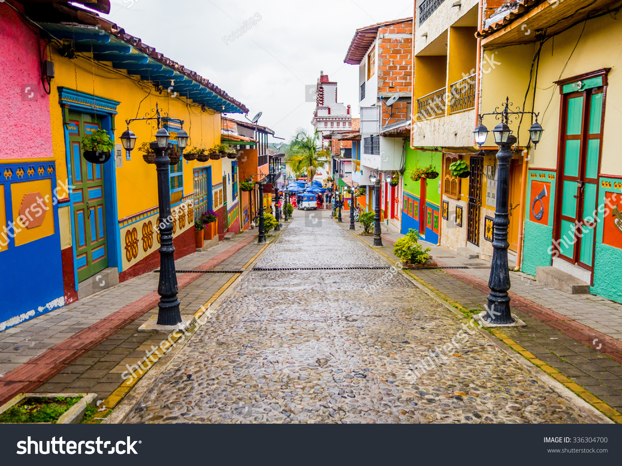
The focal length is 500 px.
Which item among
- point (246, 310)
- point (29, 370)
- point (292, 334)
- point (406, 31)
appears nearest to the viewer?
point (29, 370)

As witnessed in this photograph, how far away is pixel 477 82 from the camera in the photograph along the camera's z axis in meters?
10.6

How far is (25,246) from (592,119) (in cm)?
882

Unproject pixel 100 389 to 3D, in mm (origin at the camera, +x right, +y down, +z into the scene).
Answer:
(-1984, 1476, 4714)

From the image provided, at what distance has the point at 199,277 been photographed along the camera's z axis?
1072 cm

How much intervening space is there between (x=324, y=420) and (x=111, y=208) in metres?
7.18

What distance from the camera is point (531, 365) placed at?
523cm

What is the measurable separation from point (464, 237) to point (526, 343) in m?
9.11

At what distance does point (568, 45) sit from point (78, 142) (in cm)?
872

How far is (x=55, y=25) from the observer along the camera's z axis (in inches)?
264

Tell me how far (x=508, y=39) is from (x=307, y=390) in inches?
326

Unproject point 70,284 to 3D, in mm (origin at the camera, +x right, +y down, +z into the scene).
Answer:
(-3829, 815, 7964)

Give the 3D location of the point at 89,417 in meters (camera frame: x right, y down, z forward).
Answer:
(-1.87, 1.55, 4.22)

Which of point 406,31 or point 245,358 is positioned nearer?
point 245,358

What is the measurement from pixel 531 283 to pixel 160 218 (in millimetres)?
6818

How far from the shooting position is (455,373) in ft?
16.6

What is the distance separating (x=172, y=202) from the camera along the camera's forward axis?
14.2m

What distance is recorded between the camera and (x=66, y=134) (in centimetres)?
787

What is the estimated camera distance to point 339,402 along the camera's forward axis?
4410 mm

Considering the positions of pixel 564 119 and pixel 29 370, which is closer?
pixel 29 370

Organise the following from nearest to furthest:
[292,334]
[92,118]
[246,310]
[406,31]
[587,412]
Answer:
1. [587,412]
2. [292,334]
3. [246,310]
4. [92,118]
5. [406,31]

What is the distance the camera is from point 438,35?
46.5 ft

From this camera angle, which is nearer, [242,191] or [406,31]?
[406,31]
